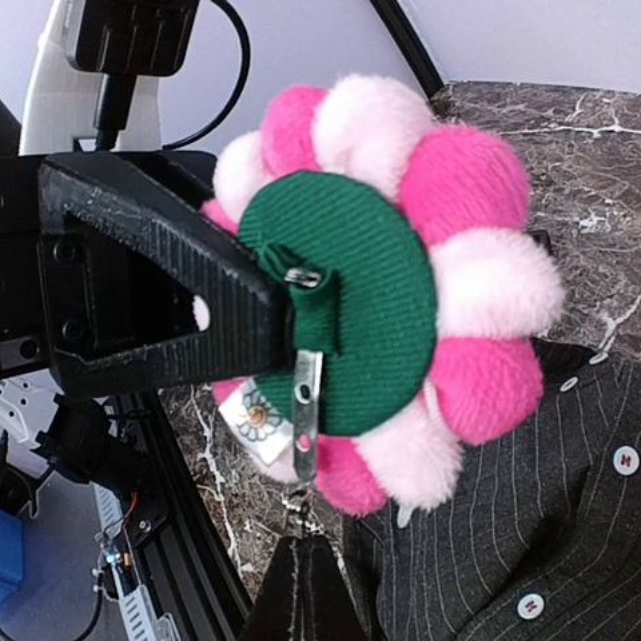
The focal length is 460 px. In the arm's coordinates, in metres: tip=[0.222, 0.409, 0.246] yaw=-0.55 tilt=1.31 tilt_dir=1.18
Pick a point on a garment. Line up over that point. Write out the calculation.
Garment: pixel (604, 530)
Where the gripper would land: (452, 614)
Error right in the image ≈ 0.070 m
Error up in the image ≈ 0.011 m
Image right, in the arm's axes = (cos(yaw), sin(yaw)) = (cos(-0.55), sin(-0.55)) = (0.853, -0.523)
Image up, in the arm's axes = (-sin(yaw), cos(yaw)) = (0.523, 0.853)
Move = error right × image right + error up × image up = 0.070 × (0.853, -0.523) + 0.011 × (0.523, 0.853) = (0.065, -0.027) m
New position = tip + move = (0.222, 0.409) + (0.065, -0.027) = (0.287, 0.382) m
Length of the move = √(0.065² + (-0.027)²) = 0.070 m
Lined up to begin with (within 0.02 m)? 0.070 ≥ 0.02, so no
